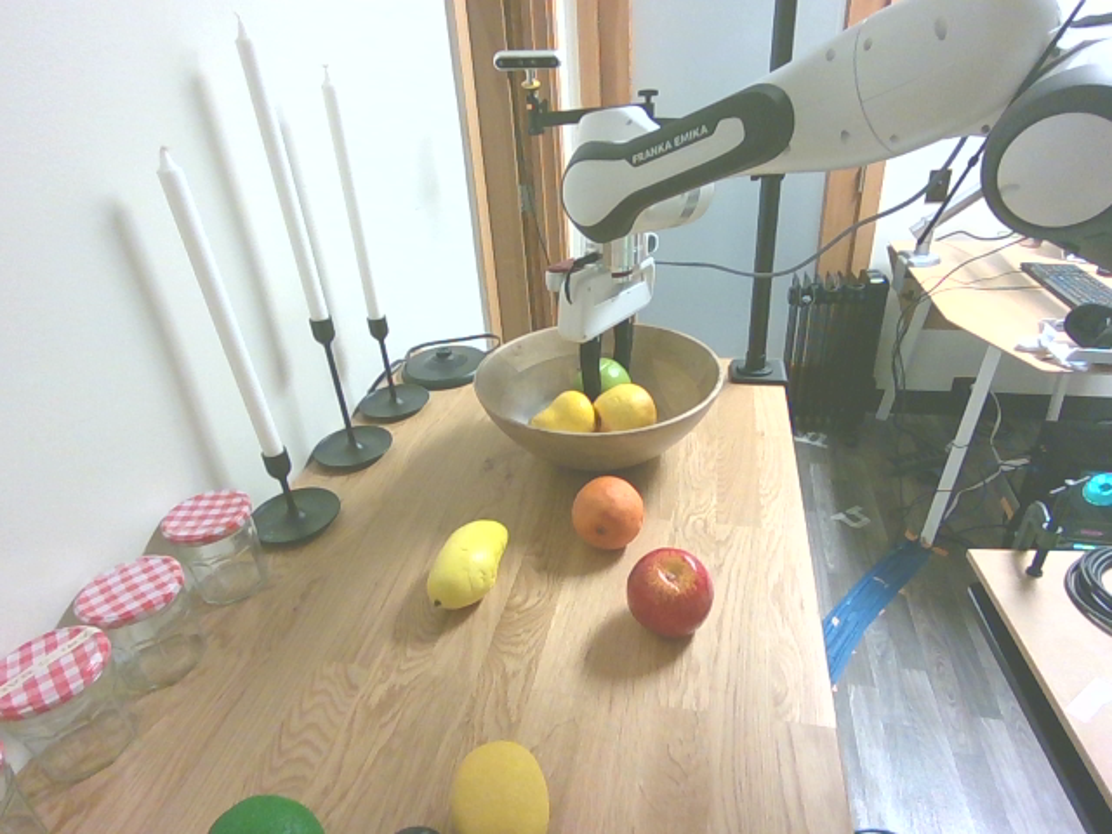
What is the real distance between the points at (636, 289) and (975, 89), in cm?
46.6
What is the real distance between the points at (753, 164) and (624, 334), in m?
0.37
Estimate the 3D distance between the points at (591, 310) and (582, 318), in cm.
2.1
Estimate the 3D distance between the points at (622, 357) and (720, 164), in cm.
38.3
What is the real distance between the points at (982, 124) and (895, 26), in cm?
9.7
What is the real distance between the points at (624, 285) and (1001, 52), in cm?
47.3
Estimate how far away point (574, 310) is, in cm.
79.9
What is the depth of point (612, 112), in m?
0.76
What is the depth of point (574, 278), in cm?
79.2
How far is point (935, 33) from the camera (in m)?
0.48
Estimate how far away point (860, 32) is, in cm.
52.9
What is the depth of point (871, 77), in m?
0.52
